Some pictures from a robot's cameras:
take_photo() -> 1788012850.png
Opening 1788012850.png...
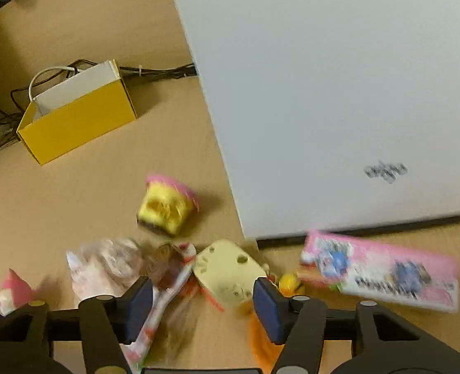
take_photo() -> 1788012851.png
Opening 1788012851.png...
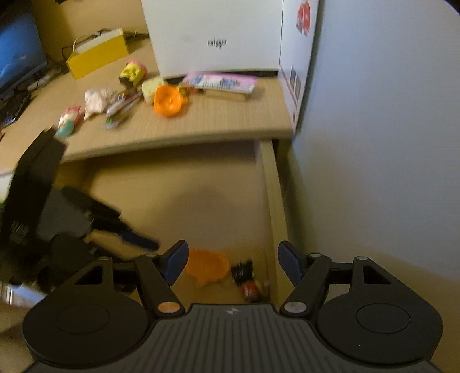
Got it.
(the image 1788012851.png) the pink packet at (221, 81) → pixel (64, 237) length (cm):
28.2
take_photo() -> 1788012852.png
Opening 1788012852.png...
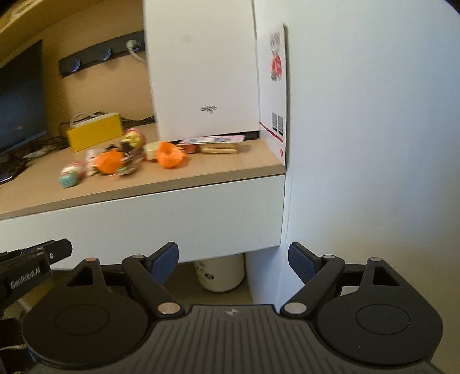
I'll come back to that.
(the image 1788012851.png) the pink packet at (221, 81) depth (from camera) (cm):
28.1
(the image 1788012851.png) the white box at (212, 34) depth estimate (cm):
24.2
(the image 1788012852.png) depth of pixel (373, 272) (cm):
7.1
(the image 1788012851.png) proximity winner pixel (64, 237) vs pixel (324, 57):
pixel (64, 237)
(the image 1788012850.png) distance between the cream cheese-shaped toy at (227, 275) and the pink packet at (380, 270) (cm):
9.3
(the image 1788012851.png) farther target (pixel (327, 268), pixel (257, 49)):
pixel (257, 49)
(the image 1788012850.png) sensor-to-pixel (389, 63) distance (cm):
13.6
